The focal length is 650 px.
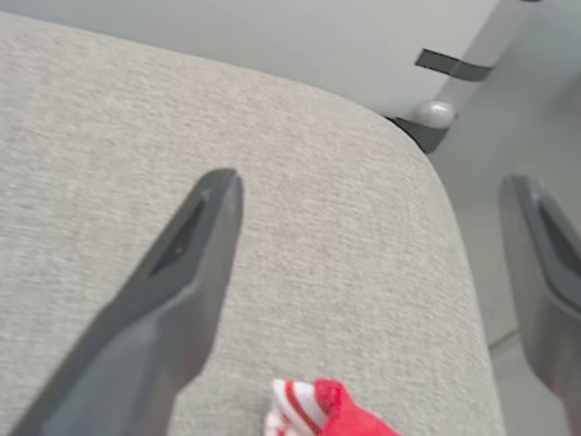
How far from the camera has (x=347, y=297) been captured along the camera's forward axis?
0.305 metres

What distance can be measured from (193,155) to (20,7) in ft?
0.995

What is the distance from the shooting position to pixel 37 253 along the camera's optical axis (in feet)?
0.867

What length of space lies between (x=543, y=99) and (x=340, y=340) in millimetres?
933

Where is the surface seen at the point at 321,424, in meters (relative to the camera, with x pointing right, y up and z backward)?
(0.012, -0.074, -0.247)

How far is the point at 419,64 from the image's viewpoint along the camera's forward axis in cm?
55.3

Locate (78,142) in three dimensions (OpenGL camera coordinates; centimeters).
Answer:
(-9.7, 3.5, -30.3)

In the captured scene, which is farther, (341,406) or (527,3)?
(527,3)

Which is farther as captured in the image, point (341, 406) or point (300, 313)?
point (300, 313)

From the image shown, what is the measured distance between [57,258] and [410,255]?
0.170m

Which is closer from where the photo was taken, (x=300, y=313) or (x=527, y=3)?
(x=300, y=313)

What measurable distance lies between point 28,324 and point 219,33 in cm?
34.8

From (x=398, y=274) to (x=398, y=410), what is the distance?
0.070 meters

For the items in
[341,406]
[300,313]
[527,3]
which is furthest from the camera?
[527,3]

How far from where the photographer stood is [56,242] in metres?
0.270

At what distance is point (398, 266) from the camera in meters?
0.330

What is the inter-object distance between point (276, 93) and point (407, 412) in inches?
7.51

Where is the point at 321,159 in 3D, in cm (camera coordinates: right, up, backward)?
(1.7, 3.2, -35.2)

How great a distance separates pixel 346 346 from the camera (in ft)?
0.948

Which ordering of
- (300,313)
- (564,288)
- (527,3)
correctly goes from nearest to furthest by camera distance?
(564,288)
(300,313)
(527,3)

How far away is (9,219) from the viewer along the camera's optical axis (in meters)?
0.269

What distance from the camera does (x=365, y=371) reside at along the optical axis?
286 mm

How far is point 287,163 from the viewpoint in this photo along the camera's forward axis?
0.340 meters
